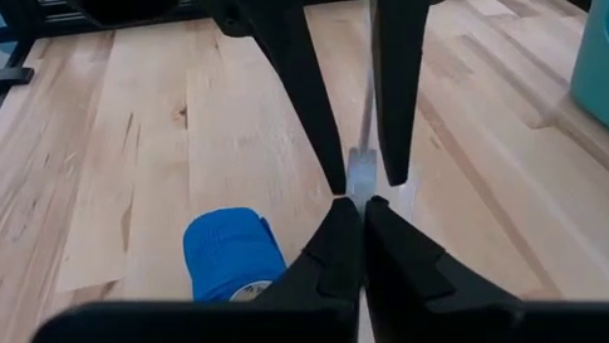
Question: Along the viewing direction, how far away is the spot at pixel [101, 228] (inches)? Round it. Tell me briefly.
Answer: 12in, roughly.

Question: What is the depth value of the spot at pixel [288, 146] (inches)? Round it. Answer in a sentence.
Answer: It's about 14in away.

Question: How much is the distance from the spot at pixel [157, 172] to the spot at pixel [288, 146] (inches)? Round it. Tell me briefly.
Answer: Around 4in.

